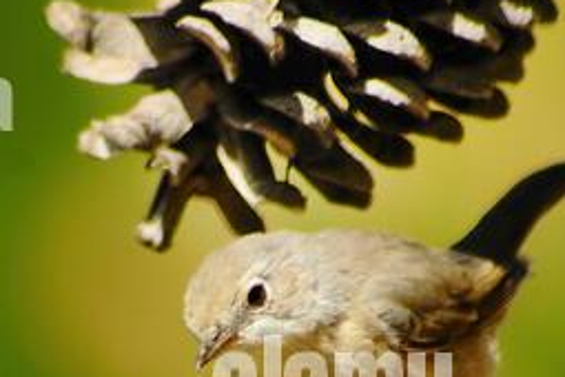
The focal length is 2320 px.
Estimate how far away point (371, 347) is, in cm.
46.7
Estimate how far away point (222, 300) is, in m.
0.443
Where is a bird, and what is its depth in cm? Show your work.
Location: (379, 311)
Edge pixels: (198, 338), (526, 276)
Apparent size = √((526 - 198)² + (338 - 276)²) = 334 px
True size ≈ 6.8 cm
Depth = focal length · true size / apparent size = 2320 · 6.8 / 334 = 47.2 cm
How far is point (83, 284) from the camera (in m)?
0.515
